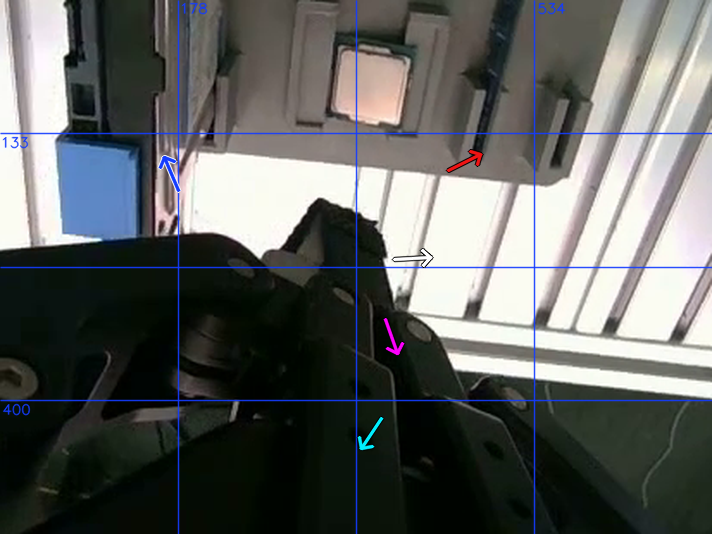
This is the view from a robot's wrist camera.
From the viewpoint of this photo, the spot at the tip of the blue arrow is 18 cm away.
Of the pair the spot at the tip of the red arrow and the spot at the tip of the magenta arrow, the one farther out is the spot at the tip of the red arrow.
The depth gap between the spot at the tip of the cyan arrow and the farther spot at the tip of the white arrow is 29 cm.
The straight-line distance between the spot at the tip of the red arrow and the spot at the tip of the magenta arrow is 20 cm.
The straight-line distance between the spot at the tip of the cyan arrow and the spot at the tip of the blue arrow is 12 cm.
